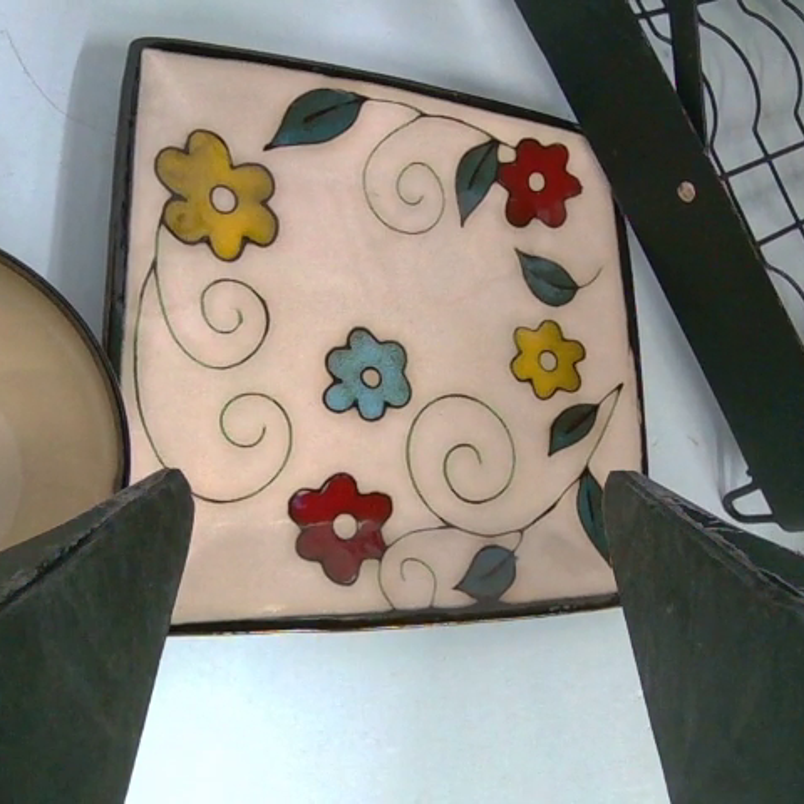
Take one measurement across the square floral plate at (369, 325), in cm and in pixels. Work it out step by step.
Actual size ≈ 21.3 cm
Opposite edges: (367, 76), (383, 625)
Size in pixels = √((383 − 367)² + (625 − 76)²) = 549 px
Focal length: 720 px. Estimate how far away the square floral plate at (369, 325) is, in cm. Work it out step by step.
Depth = focal length × actual size ÷ size in pixels = 720 × 21.3 ÷ 549 = 27.9 cm
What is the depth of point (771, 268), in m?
0.350
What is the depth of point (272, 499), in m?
0.251
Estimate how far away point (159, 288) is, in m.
0.247
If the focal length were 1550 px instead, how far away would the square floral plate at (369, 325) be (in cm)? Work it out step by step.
Depth = focal length × actual size ÷ size in pixels = 1550 × 21.3 ÷ 549 = 60.1 cm
